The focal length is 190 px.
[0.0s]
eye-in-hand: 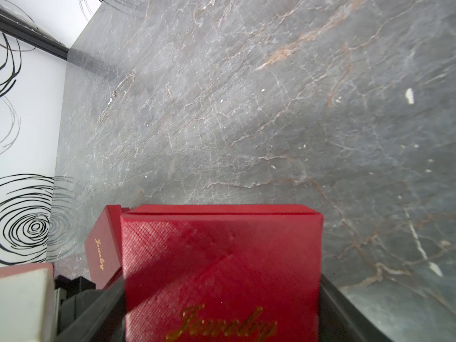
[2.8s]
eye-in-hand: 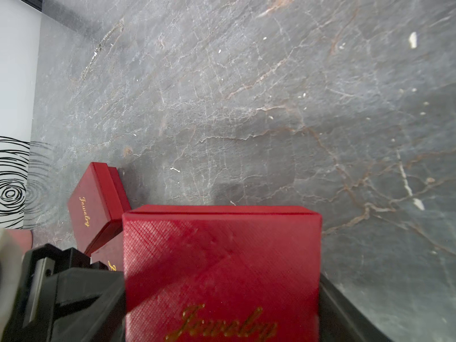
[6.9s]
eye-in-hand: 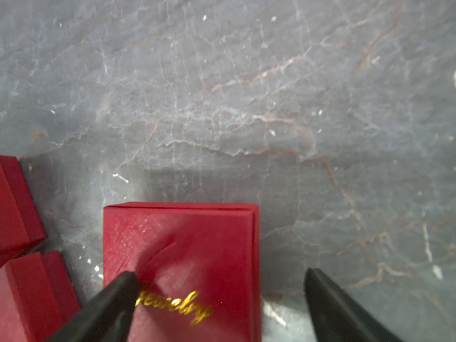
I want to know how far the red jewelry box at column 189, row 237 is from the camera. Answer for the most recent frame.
Looks like 89 mm.
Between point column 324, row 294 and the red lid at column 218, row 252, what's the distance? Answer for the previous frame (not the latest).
About 46 mm apart.
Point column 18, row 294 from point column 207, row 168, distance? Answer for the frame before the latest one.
About 153 mm, straight-line.
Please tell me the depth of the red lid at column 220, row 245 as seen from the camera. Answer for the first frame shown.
It's roughly 77 mm from the lens.
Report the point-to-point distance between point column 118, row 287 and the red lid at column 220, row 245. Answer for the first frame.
About 47 mm, straight-line.
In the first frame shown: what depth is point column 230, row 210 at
About 85 mm.
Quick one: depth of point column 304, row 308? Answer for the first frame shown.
That's 77 mm.
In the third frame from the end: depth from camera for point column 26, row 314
The camera is 83 mm from point column 26, row 314.
